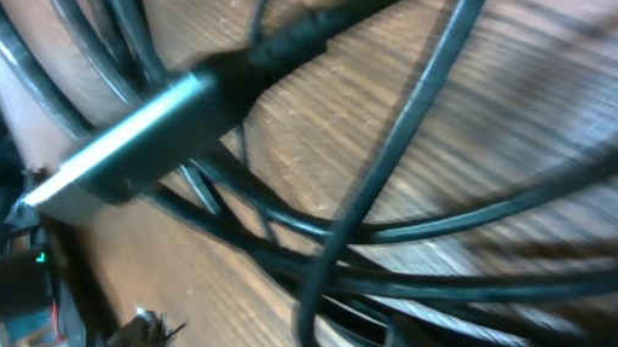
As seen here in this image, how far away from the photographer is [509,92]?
10.3cm

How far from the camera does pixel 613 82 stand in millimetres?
89

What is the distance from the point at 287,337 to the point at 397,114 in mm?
109

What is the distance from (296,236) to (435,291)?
0.062 m

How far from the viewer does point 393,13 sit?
0.123 meters

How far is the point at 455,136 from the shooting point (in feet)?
0.370

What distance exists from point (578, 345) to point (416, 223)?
4.9 centimetres

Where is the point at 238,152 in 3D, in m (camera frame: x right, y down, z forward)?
(-0.033, -0.010, 0.183)

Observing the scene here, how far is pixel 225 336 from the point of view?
20.7 centimetres

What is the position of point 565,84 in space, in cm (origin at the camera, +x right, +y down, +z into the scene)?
(5.9, -2.0, 9.5)

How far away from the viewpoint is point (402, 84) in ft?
0.402

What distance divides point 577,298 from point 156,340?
0.323 feet

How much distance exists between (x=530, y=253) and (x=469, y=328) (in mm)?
29

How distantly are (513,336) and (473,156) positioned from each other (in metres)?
0.049

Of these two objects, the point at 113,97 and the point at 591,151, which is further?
the point at 113,97

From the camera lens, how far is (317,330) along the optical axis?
15.7 centimetres

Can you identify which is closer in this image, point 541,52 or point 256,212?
point 541,52

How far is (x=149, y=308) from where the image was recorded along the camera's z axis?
278 mm

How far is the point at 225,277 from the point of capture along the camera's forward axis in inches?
7.94

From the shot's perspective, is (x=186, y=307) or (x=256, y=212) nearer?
(x=256, y=212)

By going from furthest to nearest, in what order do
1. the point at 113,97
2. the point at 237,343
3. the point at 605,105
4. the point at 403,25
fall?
the point at 113,97
the point at 237,343
the point at 403,25
the point at 605,105

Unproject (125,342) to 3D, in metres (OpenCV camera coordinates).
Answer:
(-0.035, 0.032, 0.071)

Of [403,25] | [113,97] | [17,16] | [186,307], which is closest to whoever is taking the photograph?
[403,25]
